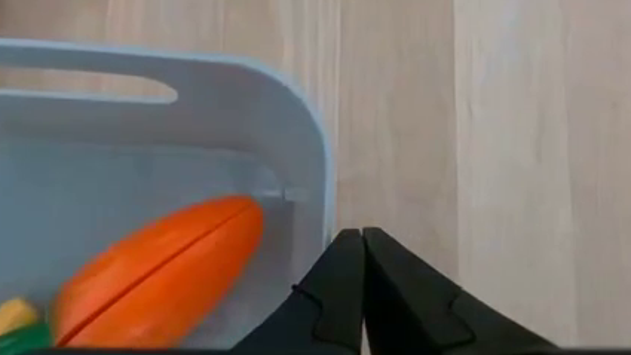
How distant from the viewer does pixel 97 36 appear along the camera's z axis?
18.0 centimetres

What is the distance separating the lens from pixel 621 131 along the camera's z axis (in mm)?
190

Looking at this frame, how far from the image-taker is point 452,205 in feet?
0.60

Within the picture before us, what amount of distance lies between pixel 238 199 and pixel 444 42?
0.10 meters

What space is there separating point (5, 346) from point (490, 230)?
16.6cm

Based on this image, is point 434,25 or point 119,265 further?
point 434,25

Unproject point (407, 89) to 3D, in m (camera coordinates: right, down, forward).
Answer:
(0.036, -0.034, 0.186)

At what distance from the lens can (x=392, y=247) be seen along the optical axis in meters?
0.09

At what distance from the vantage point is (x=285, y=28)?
0.607 ft

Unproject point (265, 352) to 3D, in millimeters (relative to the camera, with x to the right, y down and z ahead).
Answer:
(-4, 13, 35)

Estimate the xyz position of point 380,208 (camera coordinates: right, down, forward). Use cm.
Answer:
(2.4, 1.2, 18.0)

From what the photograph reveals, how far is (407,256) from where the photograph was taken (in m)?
0.09

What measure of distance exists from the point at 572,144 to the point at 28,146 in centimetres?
20.4

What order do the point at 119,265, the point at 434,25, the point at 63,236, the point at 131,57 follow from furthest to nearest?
1. the point at 434,25
2. the point at 63,236
3. the point at 119,265
4. the point at 131,57

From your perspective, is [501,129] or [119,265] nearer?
[119,265]

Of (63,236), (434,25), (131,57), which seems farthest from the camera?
(434,25)

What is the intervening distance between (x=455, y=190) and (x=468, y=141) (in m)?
0.02

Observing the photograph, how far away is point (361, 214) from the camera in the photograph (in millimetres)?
179

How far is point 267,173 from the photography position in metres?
0.17

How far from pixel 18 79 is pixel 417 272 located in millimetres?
168

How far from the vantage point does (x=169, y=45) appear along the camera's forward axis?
18.1 centimetres

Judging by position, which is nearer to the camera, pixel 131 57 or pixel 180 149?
pixel 131 57
